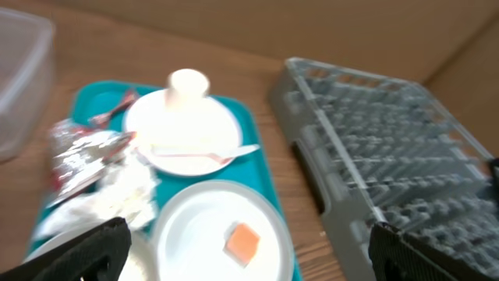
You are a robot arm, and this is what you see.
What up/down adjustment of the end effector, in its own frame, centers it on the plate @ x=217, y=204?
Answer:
Down 17.2 cm
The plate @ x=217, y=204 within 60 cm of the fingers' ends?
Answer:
Yes
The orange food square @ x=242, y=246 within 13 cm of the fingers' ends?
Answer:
No
